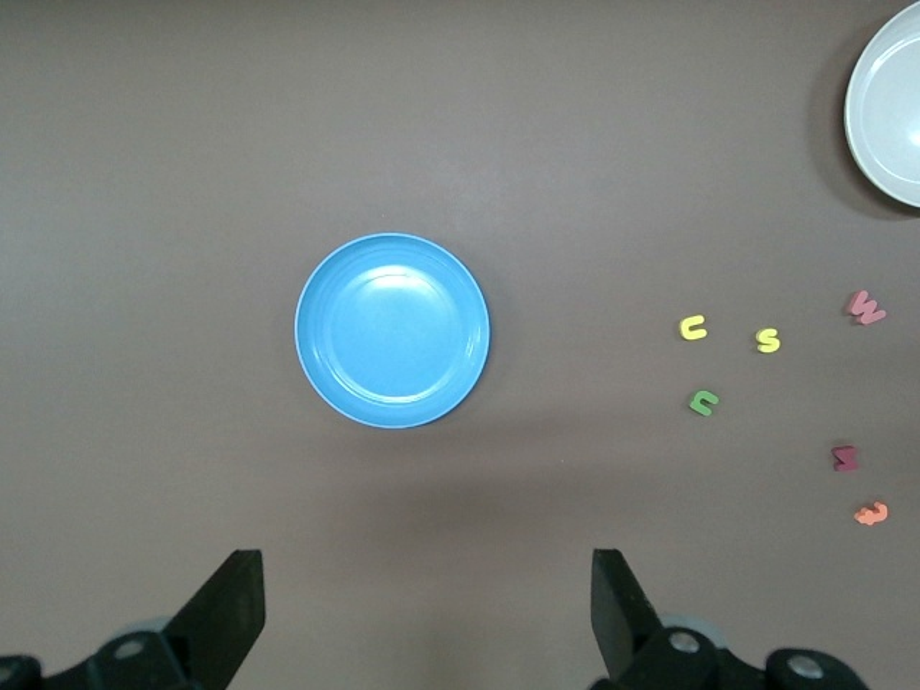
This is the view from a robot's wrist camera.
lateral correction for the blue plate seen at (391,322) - Left.
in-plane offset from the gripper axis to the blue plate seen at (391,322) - 2.6 in to the left and 2.2 in up.
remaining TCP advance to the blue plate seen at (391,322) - 16.6 in.
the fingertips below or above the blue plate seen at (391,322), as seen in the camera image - Below.
